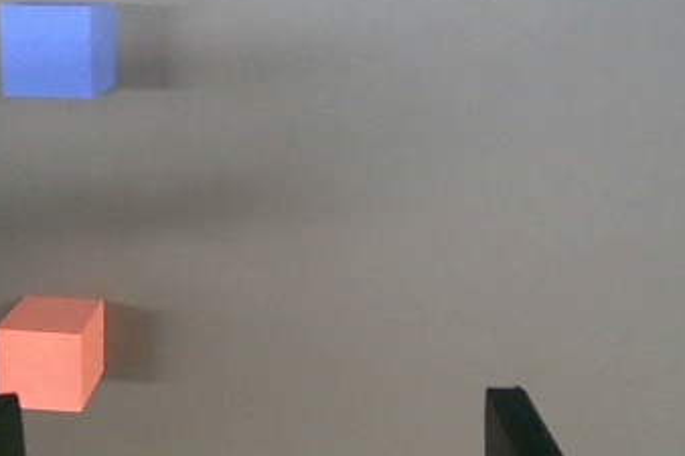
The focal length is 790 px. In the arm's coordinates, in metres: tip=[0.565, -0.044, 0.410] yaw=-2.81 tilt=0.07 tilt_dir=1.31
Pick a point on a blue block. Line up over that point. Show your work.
Blue block: at (55, 45)
Going straight down, the gripper lands at: (309, 100)
Gap right in the picture ≈ -0.161 m
Gap up in the picture ≈ 0.047 m
Picture right, in the arm's axes = (cos(yaw), sin(yaw)) = (cos(-2.81), sin(-2.81)) = (-0.946, -0.326)
Picture up, in the arm's axes = (-sin(yaw), cos(yaw)) = (0.326, -0.946)
Move = gap right × picture right + gap up × picture up = -0.161 × (-0.946, -0.326) + 0.047 × (0.326, -0.946) = (0.168, 0.008) m
Target = tip + move = (0.565, -0.044) + (0.168, 0.008) = (0.733, -0.036) m
Length of the move = √(0.168² + 0.008²) = 0.168 m
Lined up before the move (within 0.02 m)? 0.168 ≥ 0.02, so no
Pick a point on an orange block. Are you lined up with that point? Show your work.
Orange block: at (51, 337)
Going straight down, the gripper lands at: (309, 100)
Gap right in the picture ≈ -0.182 m
Gap up in the picture ≈ -0.157 m
Picture right, in the arm's axes = (cos(yaw), sin(yaw)) = (cos(-2.81), sin(-2.81)) = (-0.946, -0.326)
Picture up, in the arm's axes = (-sin(yaw), cos(yaw)) = (0.326, -0.946)
Move = gap right × picture right + gap up × picture up = -0.182 × (-0.946, -0.326) + (-0.157) × (0.326, -0.946) = (0.121, 0.208) m
Target = tip + move = (0.565, -0.044) + (0.121, 0.208) = (0.686, 0.164) m
Length of the move = √(0.121² + 0.208²) = 0.241 m
Lined up (within 0.02 m)? 0.241 ≥ 0.02, so no
